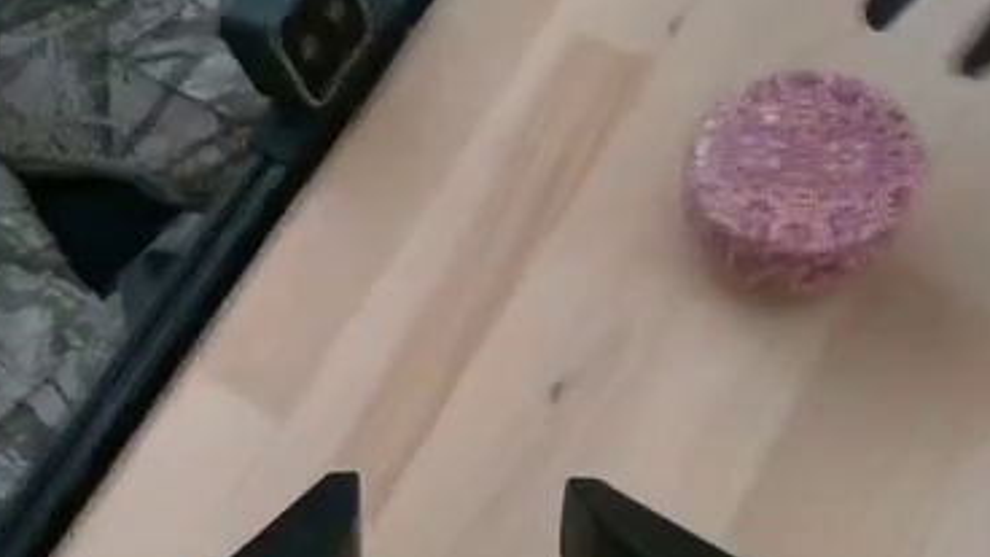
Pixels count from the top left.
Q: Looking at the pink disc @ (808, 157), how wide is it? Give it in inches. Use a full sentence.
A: To grasp the pink disc @ (808, 157), the gripper must open about 2.6 inches.
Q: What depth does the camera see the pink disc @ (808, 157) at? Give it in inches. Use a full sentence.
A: The camera sees the pink disc @ (808, 157) at a depth of 10.2 inches.
